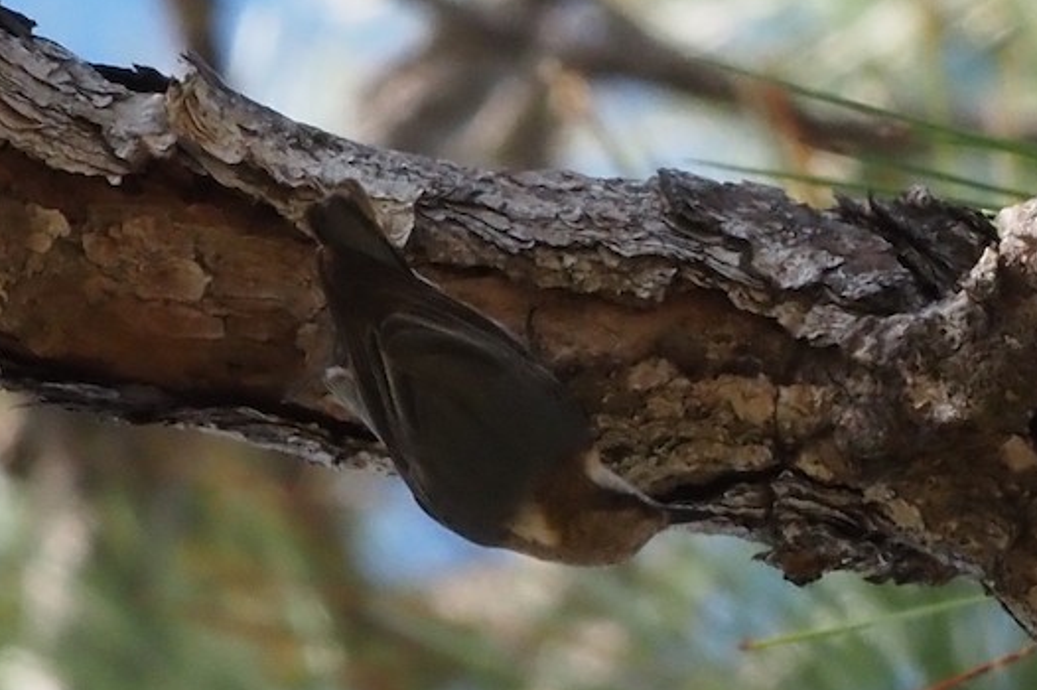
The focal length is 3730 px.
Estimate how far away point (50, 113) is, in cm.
77.0
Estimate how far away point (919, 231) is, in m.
0.811
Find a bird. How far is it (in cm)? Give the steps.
Location: (468, 407)
Edge pixels: (306, 211), (614, 562)
Apparent size = √((614 − 306)² + (562 − 211)²) = 467 px
Actual size ≈ 9.4 cm
Depth = focal length × actual size ÷ apparent size = 3730 × 9.4 ÷ 467 = 75.1 cm
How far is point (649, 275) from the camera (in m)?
0.793
